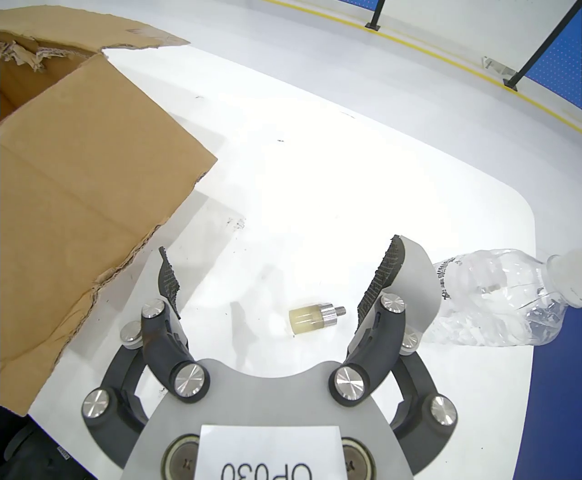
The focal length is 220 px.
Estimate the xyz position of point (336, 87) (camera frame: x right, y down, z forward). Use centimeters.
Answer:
(44.1, -104.9, 146.0)

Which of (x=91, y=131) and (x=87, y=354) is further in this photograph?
(x=87, y=354)

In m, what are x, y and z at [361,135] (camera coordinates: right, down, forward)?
(0.154, -0.181, 0.373)

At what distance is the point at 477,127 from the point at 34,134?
7.135 ft

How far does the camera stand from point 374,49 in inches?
68.08

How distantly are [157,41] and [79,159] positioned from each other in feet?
0.520

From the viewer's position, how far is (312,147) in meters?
0.355

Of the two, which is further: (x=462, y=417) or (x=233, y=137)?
(x=233, y=137)

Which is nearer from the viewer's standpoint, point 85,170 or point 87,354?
point 85,170

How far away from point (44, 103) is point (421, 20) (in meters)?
2.793

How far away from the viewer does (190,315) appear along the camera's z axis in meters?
0.244

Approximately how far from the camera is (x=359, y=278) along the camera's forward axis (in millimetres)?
271

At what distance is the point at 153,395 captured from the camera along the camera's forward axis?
0.209 meters

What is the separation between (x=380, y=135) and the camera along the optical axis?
0.377 m

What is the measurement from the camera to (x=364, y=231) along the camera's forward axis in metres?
0.299

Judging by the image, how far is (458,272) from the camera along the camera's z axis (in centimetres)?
15.4

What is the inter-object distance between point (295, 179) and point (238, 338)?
22.5 centimetres

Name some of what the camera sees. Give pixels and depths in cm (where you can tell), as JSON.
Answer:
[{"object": "little stud", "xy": [316, 316], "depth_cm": 24.5}, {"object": "bottle", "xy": [491, 301]}]
